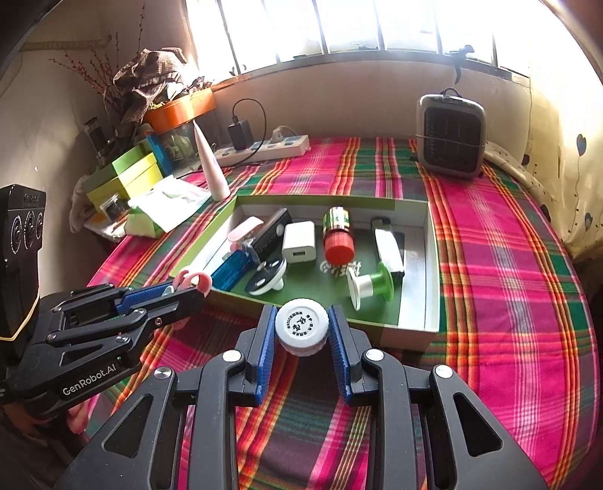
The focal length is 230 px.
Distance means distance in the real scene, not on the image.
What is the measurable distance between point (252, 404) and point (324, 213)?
0.231 meters

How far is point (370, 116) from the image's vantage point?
0.476 meters

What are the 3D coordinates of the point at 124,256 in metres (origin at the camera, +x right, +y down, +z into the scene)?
(-0.318, 0.005, 0.332)

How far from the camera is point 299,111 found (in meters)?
0.544

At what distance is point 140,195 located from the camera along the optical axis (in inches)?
12.91

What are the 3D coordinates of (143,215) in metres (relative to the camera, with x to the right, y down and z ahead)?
(-0.257, -0.062, 0.313)

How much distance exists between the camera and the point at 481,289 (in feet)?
0.548

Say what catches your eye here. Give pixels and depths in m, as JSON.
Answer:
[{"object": "white round-capped bottle", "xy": [301, 324], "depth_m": 0.109}]

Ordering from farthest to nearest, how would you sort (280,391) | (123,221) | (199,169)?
(199,169) → (123,221) → (280,391)

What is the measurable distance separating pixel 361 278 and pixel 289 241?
0.087 metres

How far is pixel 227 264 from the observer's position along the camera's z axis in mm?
234

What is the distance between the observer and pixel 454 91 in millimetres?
259

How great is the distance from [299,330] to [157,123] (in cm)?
71.1

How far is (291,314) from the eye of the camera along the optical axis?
0.368 feet

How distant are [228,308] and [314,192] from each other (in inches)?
8.39

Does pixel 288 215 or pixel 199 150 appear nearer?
pixel 288 215

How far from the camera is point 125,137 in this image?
1.675 ft

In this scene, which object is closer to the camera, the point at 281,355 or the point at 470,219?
the point at 281,355
